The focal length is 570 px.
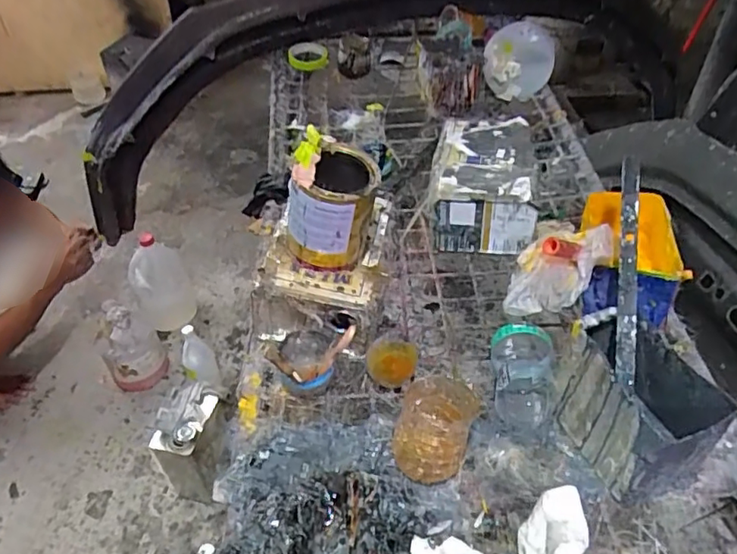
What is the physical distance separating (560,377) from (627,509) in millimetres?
156

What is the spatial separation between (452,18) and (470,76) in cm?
30.0

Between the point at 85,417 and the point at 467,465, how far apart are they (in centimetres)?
135.5

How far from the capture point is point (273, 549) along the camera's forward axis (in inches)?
22.44

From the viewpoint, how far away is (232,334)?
1876mm

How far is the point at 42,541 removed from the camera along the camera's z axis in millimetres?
1372

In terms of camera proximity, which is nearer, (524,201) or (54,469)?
(524,201)

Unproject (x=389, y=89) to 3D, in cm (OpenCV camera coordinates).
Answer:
(5.2, -45.7, 138.5)

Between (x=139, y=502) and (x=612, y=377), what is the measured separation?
1.27 metres

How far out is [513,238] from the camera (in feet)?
2.90

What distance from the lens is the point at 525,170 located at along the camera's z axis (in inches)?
35.55

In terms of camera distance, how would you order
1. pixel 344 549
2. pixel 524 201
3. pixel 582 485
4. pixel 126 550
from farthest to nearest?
pixel 126 550 > pixel 524 201 > pixel 582 485 > pixel 344 549

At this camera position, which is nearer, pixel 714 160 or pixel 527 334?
pixel 527 334

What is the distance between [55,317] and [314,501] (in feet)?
5.54

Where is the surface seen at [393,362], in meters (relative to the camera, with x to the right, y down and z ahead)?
(0.032, 0.110, 0.732)

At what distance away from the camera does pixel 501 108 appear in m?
1.26

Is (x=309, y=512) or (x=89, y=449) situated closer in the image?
(x=309, y=512)

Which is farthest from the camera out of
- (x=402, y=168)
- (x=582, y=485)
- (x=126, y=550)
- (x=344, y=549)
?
(x=126, y=550)

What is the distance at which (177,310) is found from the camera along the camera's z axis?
5.928ft

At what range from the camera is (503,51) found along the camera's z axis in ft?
4.18

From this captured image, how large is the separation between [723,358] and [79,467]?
1.74m

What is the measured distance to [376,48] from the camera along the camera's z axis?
131.7 cm

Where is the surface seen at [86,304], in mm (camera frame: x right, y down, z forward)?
(-1011, 98, 2046)
